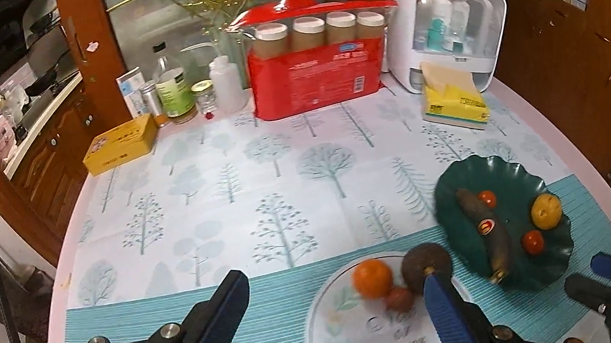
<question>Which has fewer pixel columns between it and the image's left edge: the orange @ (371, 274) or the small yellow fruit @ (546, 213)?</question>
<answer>The orange</answer>
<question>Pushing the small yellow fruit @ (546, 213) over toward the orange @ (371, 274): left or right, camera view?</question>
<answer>Left</answer>
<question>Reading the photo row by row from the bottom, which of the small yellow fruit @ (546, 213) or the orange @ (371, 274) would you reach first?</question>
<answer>The orange</answer>
